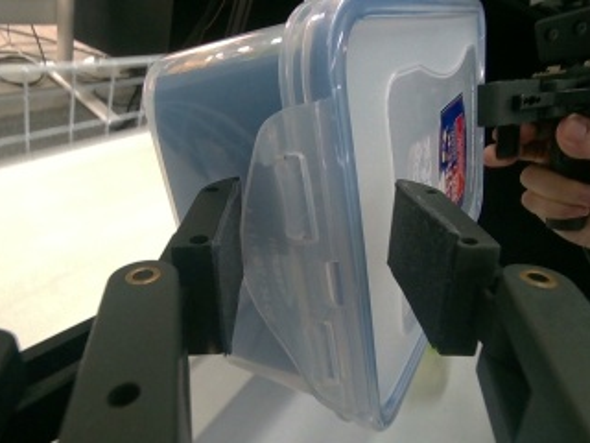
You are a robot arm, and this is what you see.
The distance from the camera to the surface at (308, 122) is 104 millimetres.
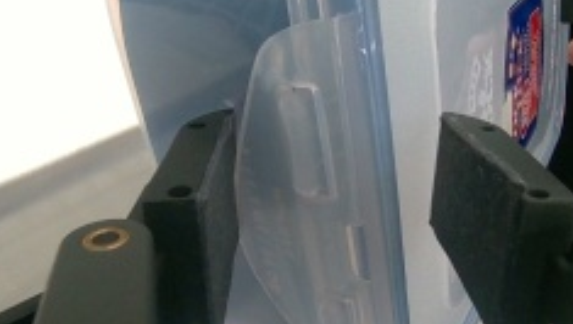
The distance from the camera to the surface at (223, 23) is 125 millimetres.
